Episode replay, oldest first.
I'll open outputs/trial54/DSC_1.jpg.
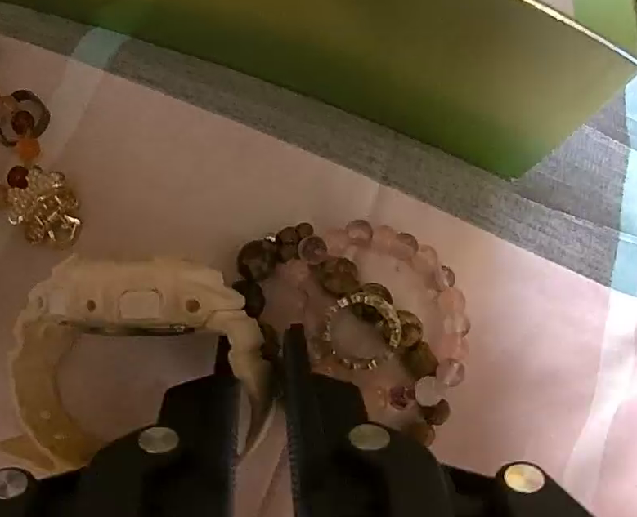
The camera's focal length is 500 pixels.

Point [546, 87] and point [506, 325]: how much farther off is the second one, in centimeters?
3

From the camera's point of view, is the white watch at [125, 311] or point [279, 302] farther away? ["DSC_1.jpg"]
point [279, 302]

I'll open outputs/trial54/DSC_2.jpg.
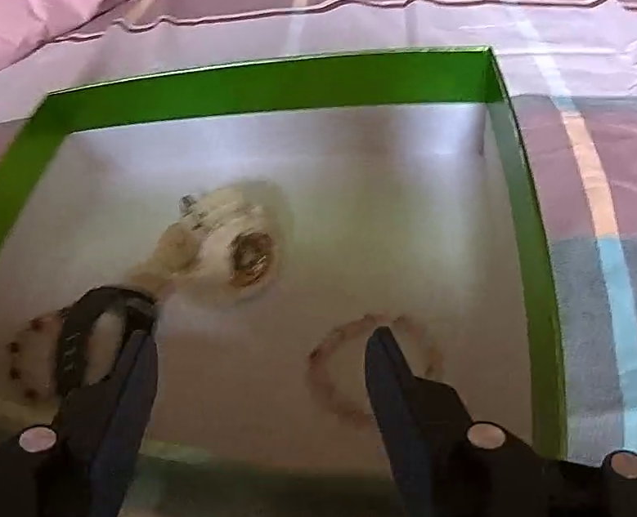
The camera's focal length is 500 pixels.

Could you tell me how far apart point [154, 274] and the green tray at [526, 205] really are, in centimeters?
18

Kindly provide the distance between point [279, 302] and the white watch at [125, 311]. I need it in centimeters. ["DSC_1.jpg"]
4

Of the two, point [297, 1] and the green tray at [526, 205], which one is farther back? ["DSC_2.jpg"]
point [297, 1]

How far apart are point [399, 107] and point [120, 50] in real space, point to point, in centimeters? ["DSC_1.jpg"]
10

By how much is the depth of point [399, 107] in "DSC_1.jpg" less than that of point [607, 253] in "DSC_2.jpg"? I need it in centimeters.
8

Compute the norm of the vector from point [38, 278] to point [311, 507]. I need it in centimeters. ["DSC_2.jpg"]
21

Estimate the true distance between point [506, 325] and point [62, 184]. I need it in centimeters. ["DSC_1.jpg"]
15

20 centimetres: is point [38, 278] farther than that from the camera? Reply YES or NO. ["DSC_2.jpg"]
YES

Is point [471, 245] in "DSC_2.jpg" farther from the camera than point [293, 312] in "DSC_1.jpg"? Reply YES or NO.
YES

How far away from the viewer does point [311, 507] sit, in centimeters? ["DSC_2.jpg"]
19

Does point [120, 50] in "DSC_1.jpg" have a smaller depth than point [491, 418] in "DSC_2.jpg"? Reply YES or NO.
YES

